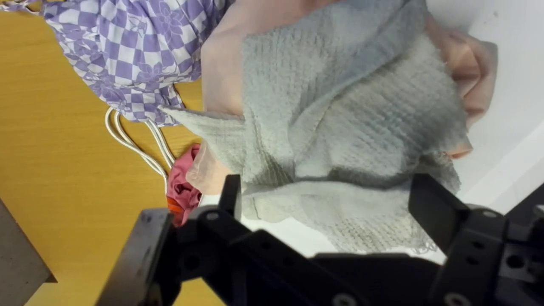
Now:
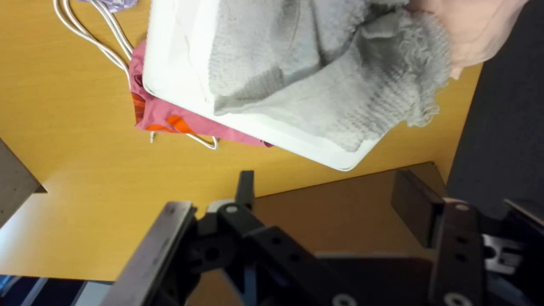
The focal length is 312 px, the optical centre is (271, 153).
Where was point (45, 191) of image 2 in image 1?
[55, 281]
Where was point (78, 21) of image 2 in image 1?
[125, 132]
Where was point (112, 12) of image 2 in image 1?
[159, 127]
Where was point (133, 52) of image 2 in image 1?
[175, 162]
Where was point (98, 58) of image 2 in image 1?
[139, 163]
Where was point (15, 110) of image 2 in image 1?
[45, 204]
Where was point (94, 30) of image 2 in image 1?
[139, 140]
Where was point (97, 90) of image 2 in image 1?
[132, 191]
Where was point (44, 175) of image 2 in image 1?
[60, 266]
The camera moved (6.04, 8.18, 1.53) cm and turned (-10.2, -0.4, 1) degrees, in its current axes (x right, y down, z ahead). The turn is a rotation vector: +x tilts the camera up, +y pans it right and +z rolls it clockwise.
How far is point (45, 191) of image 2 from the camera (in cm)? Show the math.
In image 1: (55, 281)
Lens distortion: small
Corrected for the turn = (55, 281) rotated by (10.2, 0.4, -1) degrees = (72, 223)
Parallax in y = 223 - 191 = 32 px
Pixels from centre = 223 - 153 = 70 px
Depth = (focal length · move down - pixels from centre · move ahead) / parallax = (312 · 8.18 - 70 · 1.53) / 32 = (2552.16 - 107.1) / 32 = 2445.06 / 32 = 76.4 cm
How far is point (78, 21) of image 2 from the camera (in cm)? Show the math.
In image 1: (125, 132)
Lens distortion: small
Corrected for the turn = (125, 132) rotated by (10.2, 0.4, -1) degrees = (123, 78)
Parallax in y = 78 - 21 = 57 px
Pixels from centre = 78 - 153 = -75 px
Depth = (focal length · move down - pixels from centre · move ahead) / parallax = (312 · 8.18 - (-75) · 1.53) / 57 = (2552.16 - (-114.75)) / 57 = 2666.91 / 57 = 46.8 cm
